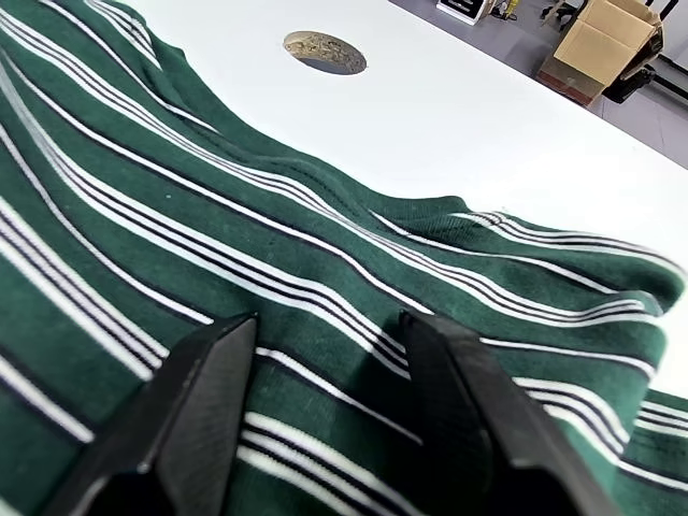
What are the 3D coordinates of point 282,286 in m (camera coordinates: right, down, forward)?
(-0.018, 0.001, 0.102)

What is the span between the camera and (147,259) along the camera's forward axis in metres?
0.10

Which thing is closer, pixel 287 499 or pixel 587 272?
pixel 287 499

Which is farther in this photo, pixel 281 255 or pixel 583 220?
pixel 583 220

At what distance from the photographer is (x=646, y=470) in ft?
0.30

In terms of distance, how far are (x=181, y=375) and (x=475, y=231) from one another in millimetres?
117

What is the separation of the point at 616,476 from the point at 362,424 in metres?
0.07

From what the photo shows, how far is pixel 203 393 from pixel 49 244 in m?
0.07

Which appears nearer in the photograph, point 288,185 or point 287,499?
point 287,499

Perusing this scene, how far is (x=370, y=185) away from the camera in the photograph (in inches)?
6.36

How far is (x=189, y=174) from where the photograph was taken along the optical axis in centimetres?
11.8

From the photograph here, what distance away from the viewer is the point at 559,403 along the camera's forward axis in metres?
0.09

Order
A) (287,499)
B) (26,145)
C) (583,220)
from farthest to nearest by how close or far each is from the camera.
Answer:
1. (583,220)
2. (26,145)
3. (287,499)

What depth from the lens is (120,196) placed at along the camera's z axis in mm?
109

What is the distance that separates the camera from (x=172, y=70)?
0.16 meters

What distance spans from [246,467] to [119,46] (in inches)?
7.60

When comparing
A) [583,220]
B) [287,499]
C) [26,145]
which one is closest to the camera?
[287,499]

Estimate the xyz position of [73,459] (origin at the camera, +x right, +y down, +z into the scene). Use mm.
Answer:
(-60, 40, 72)

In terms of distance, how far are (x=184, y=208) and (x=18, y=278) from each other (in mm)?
48

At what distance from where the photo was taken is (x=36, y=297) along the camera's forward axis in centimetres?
8.6

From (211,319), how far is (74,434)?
4.0cm

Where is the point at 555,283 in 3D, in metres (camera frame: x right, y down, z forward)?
(0.078, 0.000, 0.119)

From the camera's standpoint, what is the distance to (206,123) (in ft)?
0.49
